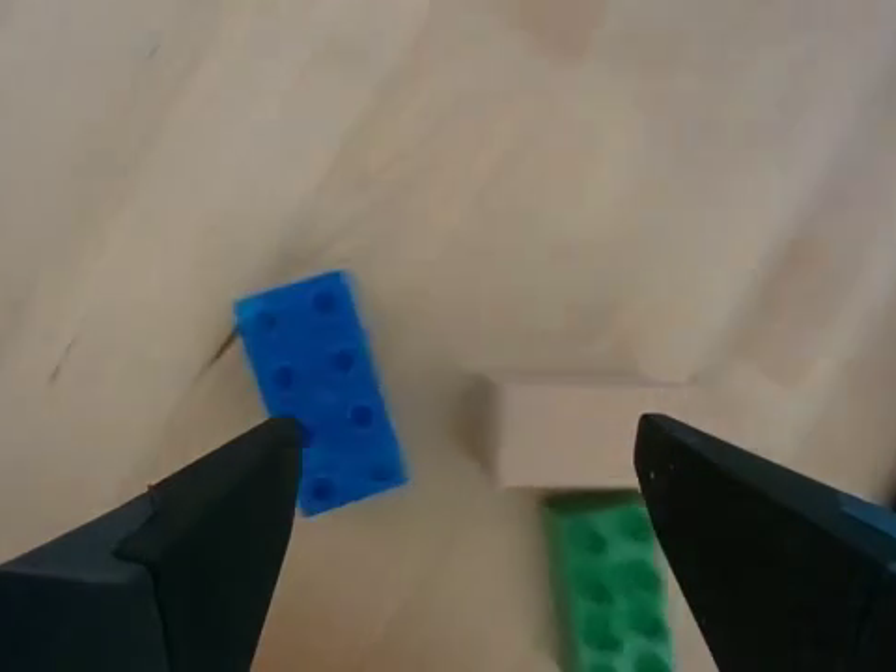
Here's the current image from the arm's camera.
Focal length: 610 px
Which way, left or right, is the wrong direction to pan the camera to centre the green block at column 609, row 579?
Options: left | right
Answer:
left
To approach the blue block at column 322, row 394 from the side away from the green block at column 609, row 579, do I come in from the left or right, in the camera view?
Options: right | left
Answer:
left
If rows were numbered upward starting from the bottom edge, which of the green block at column 609, row 579 or the tan block at column 577, row 434 would be in a lower-numbered row?
Options: the green block | the tan block
Answer:
the green block
Turn the picture a quarter turn counterclockwise: would the tan block at column 577, row 434 be above or below the blue block at column 322, row 394?
Options: above | below
Answer:
above
